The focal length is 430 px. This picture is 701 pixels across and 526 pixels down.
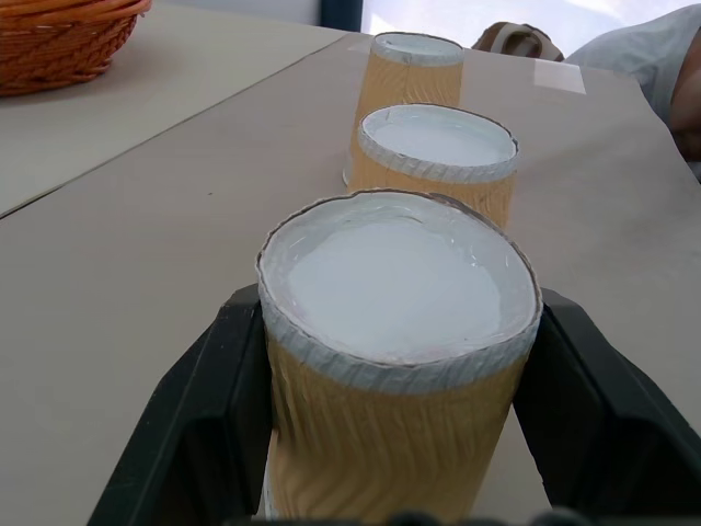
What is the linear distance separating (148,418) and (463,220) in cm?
6.8

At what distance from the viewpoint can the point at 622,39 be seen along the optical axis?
69.5 cm

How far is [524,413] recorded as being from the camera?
3.26 inches

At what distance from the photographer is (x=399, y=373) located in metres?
0.061

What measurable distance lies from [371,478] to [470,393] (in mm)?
22

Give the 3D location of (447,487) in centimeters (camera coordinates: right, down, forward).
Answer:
(1.7, 4.0, 7.6)

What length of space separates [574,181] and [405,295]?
0.925ft

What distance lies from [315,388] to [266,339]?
15 millimetres

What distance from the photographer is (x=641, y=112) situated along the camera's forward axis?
45.3 cm

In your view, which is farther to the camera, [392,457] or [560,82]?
[560,82]

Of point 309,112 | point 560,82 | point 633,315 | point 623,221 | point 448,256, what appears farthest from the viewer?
point 560,82

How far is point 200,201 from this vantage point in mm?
249

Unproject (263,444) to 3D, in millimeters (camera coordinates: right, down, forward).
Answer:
(-15, 31, 74)

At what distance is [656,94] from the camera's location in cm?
59.9

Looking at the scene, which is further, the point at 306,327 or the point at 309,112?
the point at 309,112

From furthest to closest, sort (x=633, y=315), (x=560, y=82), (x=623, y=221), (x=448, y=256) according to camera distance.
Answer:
(x=560, y=82) > (x=623, y=221) > (x=633, y=315) > (x=448, y=256)

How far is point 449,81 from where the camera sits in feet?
0.771

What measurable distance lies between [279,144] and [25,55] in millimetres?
207

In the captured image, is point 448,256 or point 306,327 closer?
point 306,327

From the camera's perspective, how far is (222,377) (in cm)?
6.3

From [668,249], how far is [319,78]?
1.157 feet

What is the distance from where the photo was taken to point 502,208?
14.3cm

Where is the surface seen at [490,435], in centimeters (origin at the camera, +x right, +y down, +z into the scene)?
(2.5, 3.1, 7.7)
